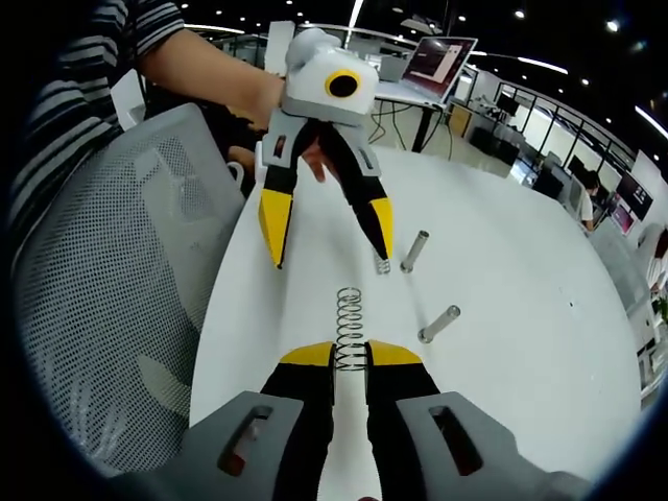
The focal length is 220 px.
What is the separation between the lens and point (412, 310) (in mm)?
219

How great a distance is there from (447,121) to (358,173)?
5439mm

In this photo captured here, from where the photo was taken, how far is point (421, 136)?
2.422ft

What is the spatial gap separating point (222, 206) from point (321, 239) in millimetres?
146

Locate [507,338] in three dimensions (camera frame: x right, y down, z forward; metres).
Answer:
(0.204, 0.113, 0.199)

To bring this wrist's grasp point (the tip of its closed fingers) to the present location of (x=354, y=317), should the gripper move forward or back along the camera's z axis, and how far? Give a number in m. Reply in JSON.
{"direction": "forward", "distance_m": 0.080}

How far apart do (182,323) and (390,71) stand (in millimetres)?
5620

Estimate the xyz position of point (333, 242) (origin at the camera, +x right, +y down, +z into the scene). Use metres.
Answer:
(-0.011, -0.006, 0.273)

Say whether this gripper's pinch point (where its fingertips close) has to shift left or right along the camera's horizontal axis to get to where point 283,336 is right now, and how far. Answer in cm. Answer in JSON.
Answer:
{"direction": "left", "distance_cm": 5.7}

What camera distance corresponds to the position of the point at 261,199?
0.452 feet

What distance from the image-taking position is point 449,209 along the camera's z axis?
14.68 inches

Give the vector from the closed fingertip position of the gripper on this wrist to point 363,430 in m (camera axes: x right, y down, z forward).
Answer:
(0.013, 0.085, 0.006)

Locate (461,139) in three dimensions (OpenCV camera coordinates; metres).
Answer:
(2.659, -2.411, 3.992)

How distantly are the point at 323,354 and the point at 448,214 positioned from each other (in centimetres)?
34.8

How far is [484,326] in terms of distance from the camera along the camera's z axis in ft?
0.692

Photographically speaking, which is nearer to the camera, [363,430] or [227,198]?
[363,430]

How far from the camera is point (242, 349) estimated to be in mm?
166

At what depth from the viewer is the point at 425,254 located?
0.281 metres

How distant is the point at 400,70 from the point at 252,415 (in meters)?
5.700

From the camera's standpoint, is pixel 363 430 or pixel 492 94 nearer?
pixel 363 430

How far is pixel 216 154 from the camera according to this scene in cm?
25.0

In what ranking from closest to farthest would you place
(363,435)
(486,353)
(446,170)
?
1. (363,435)
2. (486,353)
3. (446,170)

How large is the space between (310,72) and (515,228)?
48.9cm

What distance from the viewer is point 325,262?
0.816 feet

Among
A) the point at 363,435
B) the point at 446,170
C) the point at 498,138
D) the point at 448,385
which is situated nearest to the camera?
the point at 363,435

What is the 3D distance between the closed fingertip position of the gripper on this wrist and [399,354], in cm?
4.5
